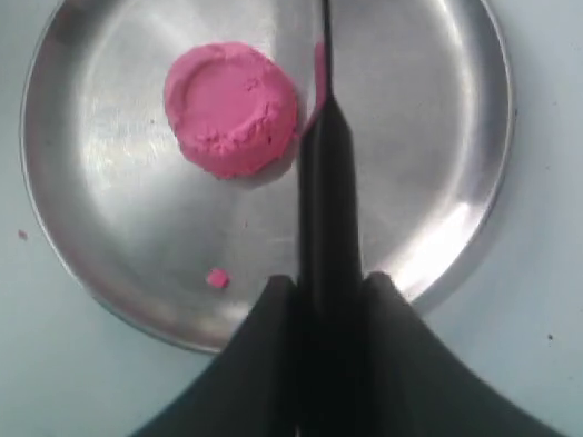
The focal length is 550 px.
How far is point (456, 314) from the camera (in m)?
0.28
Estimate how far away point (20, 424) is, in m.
0.29
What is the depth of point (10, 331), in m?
0.30
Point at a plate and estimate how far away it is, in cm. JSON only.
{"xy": [431, 127], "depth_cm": 29.5}
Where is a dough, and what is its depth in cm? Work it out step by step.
Pixel: (230, 108)
Opposite edges: (225, 43), (238, 177)
Size in the image = √((238 − 225)² + (177 − 43)²) = 135 px
Real size ≈ 7.1 cm
Distance = focal length × real size ÷ size in the image = 550 × 7.1 ÷ 135 = 28.9 cm
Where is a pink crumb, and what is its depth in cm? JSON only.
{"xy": [217, 280], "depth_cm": 29.0}
